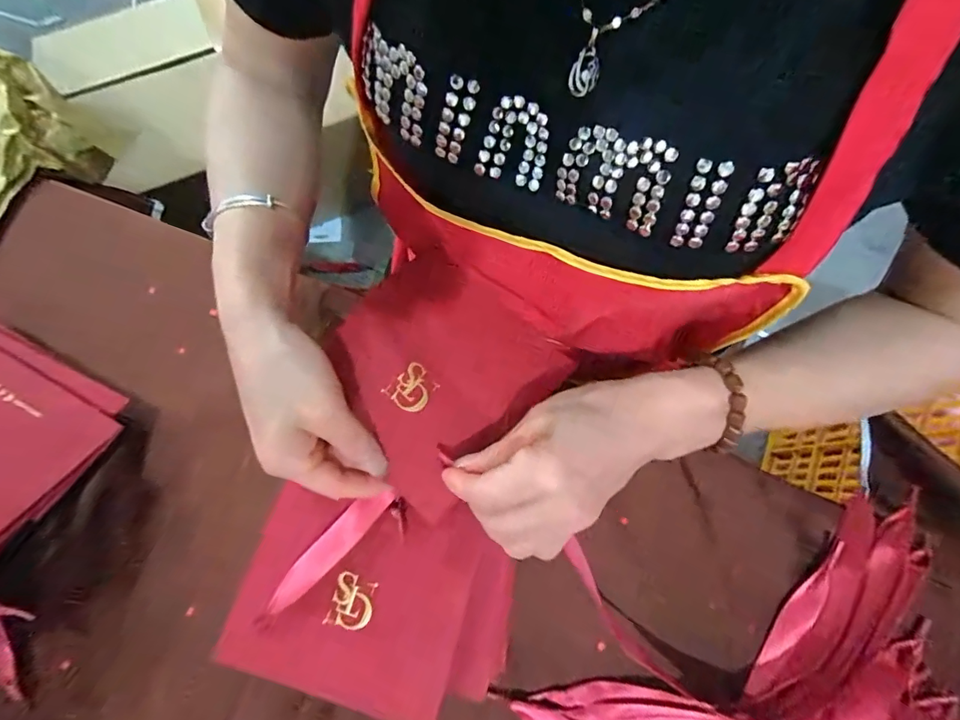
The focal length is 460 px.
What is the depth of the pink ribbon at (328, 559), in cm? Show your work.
Edge pixels: (388, 490), (267, 615)
Actual size: about 10.7 cm
Size in pixels = sqrt((388 - 267)^2 + (615 - 490)^2) = 174 px
Distance = focal length * actual size / size in pixels = 460 * 10.7 / 174 = 28.3 cm
